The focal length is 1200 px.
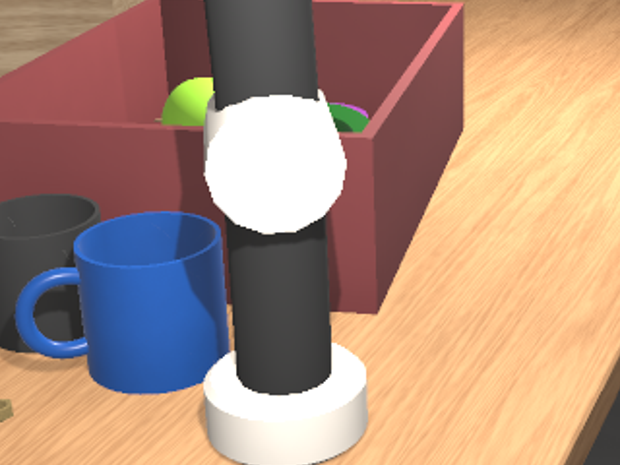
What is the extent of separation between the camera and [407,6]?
1096 millimetres

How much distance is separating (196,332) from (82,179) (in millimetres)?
158

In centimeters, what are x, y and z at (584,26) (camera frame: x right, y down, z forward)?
(34.9, -26.3, 150.5)

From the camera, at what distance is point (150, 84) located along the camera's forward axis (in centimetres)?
114.8

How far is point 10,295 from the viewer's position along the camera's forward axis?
74.5 cm

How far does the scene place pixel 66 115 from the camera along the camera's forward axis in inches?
38.90

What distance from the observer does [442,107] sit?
3.278 ft

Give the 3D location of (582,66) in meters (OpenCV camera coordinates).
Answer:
(0.304, -0.185, 1.323)

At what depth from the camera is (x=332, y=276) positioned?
2.553ft

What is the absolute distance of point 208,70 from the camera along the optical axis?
117.2 cm

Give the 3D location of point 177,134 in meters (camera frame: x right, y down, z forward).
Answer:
(-0.083, -0.062, 0.768)

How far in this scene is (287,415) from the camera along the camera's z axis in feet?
2.001

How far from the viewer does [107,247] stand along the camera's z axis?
0.742m
